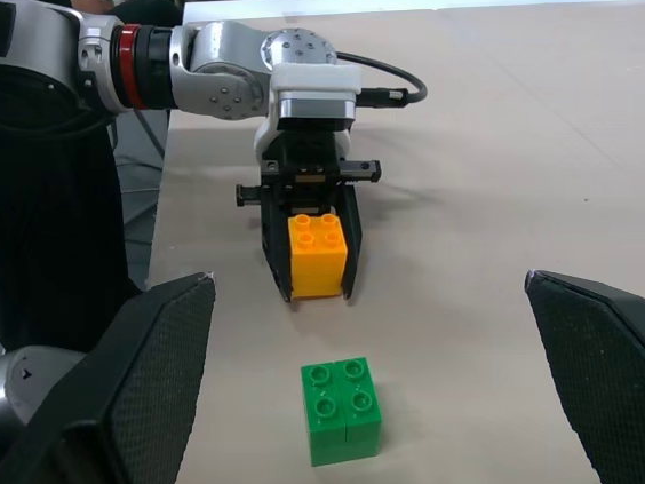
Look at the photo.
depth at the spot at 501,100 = 18.4 inches
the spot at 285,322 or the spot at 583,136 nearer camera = The spot at 285,322
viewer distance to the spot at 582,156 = 15.2 inches
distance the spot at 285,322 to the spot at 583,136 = 13.2 inches
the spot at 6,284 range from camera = 29.6 inches
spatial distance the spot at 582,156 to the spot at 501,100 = 4.6 inches
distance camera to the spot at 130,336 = 2.7 inches
